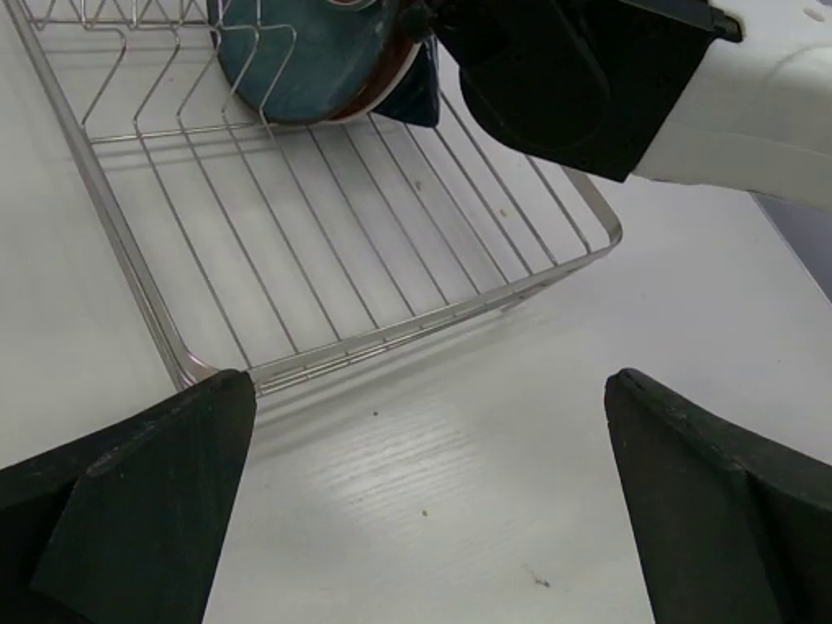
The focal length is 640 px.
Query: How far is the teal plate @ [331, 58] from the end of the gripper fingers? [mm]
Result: It's 328 mm.
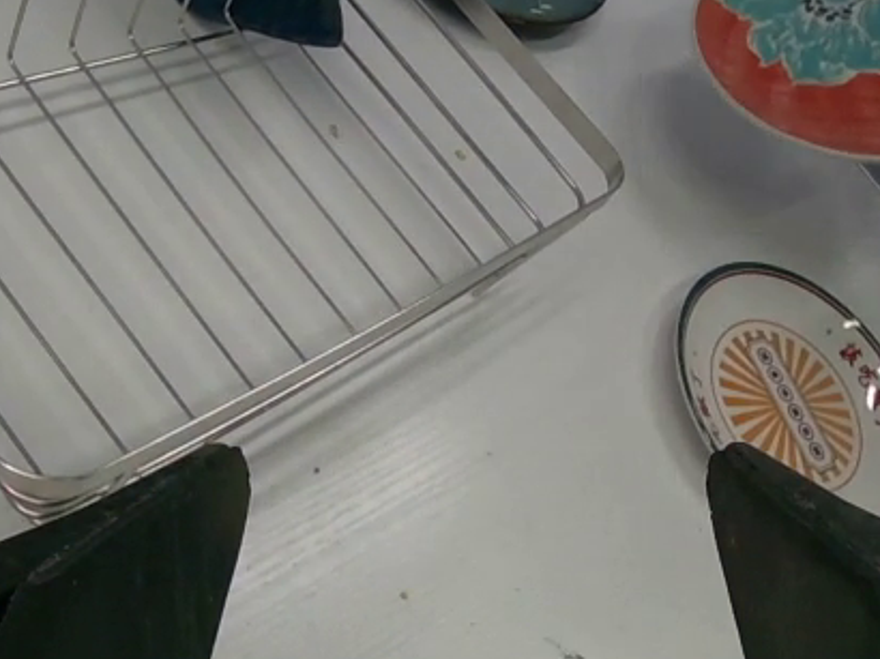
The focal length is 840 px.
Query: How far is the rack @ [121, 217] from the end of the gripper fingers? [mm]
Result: It's 318 mm.
